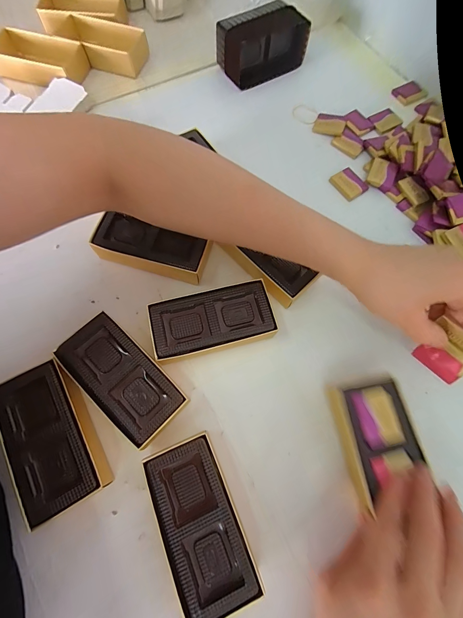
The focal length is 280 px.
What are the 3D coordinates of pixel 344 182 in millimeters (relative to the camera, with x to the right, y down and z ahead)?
(140, -156, 352)

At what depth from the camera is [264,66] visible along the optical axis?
0.414 meters

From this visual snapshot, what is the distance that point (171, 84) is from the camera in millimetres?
411

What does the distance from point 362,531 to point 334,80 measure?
0.513 metres

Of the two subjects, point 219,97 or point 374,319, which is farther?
point 219,97

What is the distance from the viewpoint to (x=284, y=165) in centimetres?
37.7

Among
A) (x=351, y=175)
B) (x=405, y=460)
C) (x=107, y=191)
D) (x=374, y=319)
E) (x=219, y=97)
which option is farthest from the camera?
(x=219, y=97)

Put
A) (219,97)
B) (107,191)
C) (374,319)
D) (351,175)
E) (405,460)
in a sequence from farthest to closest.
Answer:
(219,97) > (351,175) > (374,319) > (405,460) > (107,191)

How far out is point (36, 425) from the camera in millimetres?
230

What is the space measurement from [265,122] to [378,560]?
469 mm

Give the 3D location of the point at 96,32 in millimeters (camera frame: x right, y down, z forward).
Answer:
(-197, -405, 418)

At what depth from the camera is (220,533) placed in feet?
0.709

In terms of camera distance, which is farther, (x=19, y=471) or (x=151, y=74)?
(x=151, y=74)

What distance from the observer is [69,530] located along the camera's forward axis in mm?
230

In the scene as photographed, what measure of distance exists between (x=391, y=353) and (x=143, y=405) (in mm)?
234

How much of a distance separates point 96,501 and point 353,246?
29.5cm

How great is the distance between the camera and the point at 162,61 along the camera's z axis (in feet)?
1.400

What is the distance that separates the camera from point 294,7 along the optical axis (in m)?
0.388

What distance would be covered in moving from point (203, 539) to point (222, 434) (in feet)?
0.248

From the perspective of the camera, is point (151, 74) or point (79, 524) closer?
point (79, 524)

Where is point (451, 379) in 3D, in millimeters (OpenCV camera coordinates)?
(197, 63, 255)

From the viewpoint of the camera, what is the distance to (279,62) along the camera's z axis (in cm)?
41.5

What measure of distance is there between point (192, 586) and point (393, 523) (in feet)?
0.494
